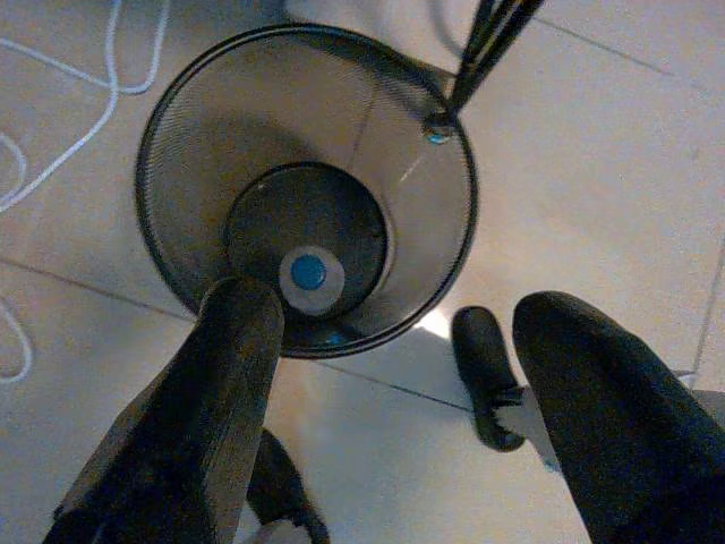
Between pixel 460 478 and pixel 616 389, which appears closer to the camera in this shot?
pixel 616 389

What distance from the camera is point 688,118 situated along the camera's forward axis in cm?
64.3

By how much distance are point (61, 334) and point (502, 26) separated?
603mm

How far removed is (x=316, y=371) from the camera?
0.579 m

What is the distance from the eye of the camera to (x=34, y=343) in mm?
554

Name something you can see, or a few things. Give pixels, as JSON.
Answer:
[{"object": "wire bin", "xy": [171, 125]}]

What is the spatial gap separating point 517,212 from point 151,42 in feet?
1.695

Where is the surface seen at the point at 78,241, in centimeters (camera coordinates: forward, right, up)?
(56.7, -35.5, 3.6)

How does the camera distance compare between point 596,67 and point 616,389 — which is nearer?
point 616,389

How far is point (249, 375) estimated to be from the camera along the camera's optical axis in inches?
3.05

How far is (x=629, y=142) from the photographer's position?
24.76 inches

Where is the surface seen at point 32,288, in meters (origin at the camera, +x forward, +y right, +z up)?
(0.558, -0.406, -0.021)

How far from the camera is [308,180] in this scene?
57.4 centimetres

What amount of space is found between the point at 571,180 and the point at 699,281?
0.228 metres

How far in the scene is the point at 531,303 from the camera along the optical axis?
0.319 ft

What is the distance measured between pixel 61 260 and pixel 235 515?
604 mm

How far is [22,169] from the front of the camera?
22.12 inches
